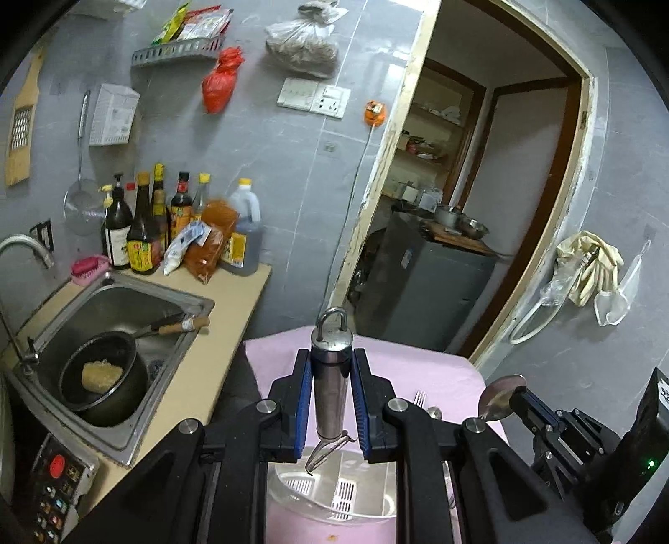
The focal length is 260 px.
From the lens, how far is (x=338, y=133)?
569 millimetres

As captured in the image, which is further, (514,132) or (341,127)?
(514,132)

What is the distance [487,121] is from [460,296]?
1360 millimetres

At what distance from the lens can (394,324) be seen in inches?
53.21

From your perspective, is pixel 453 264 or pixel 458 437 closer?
pixel 458 437

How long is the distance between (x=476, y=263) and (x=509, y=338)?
0.50m

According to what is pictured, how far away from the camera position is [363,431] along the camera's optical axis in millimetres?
80

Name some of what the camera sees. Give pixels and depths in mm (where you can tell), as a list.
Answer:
- counter (226, 338): 483 mm
- peeler (331, 389): 127 mm
- stove panel (54, 493)
- steel sink (125, 309): 497 mm
- open doorway (459, 209)
- fork (419, 397)

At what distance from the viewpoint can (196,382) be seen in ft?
1.24

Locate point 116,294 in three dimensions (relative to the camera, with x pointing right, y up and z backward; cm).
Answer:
(-54.4, -0.8, -48.9)

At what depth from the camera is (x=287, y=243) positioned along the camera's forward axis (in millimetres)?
733

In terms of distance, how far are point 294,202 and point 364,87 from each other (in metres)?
0.37

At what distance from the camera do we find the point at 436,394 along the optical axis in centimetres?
50.2

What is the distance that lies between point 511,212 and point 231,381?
165.0 cm

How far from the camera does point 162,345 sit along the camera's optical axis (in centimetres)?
45.3

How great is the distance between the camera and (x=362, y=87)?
1.639 feet

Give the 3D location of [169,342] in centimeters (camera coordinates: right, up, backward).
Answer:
(-33.4, -10.4, -45.1)

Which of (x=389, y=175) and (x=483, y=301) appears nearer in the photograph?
(x=483, y=301)
